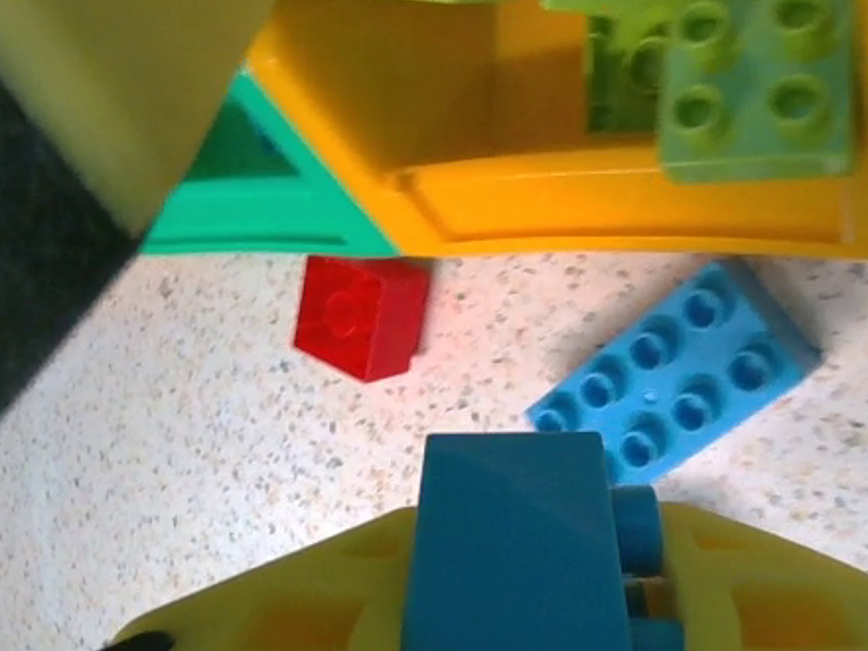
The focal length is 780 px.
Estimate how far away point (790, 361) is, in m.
0.159
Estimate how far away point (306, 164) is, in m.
0.176
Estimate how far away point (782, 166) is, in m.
0.123
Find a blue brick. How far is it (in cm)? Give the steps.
Pixel: (717, 352)
Endpoints: (629, 330), (715, 436)
Span in the image = √((715 - 629)² + (436 - 330)²) = 136 px
True span ≈ 3.0 cm
Depth = focal length × true span / span in the image = 780 × 3.0 / 136 = 17.2 cm
